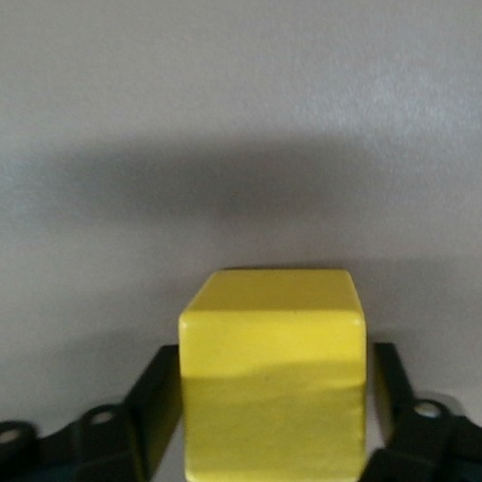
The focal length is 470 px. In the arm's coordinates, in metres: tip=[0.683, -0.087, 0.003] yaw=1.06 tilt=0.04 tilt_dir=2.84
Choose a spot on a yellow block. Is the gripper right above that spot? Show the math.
Yellow block: at (272, 374)
Going straight down, the gripper lands at: (278, 363)
Gap right in the image ≈ 0.001 m
Gap up in the image ≈ 0.015 m (measured parallel to the ground, though from here the point appears below the landing spot)
Image right, in the arm's axes = (cos(yaw), sin(yaw)) = (cos(1.06), sin(1.06)) = (0.489, 0.872)
Image up, in the arm's axes = (-sin(yaw), cos(yaw)) = (-0.872, 0.489)
Move = gap right × image right + gap up × image up = 0.001 × (0.489, 0.872) + 0.015 × (-0.872, 0.489) = (-0.013, 0.008) m
Goal = tip + move = (0.683, -0.087) + (-0.013, 0.008) = (0.670, -0.079) m
Distance to move = √((-0.013)² + 0.008²) = 0.015 m
Lined up (within 0.02 m)? 0.015 < 0.02, so yes
